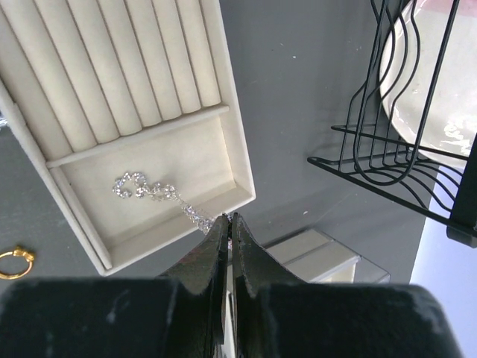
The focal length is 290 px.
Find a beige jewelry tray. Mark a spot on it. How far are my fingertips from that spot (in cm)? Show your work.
Where the fingertips would meet: at (231, 221), depth: about 14.9 cm
Beige jewelry tray: at (194, 152), depth: about 23.4 cm
Forward = object depth - fingertip depth = 23.4 - 14.9 = 8.5 cm
Right of the fingertips: about -3.1 cm
Down from the fingertips: about -4.3 cm
Total distance = sqrt(forward^2 + right^2 + down^2) = sqrt(8.5^2 + (-3.1)^2 + (-4.3)^2) = 10.0 cm
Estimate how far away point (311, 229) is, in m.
0.34
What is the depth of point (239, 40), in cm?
22.7
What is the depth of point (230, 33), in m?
0.22
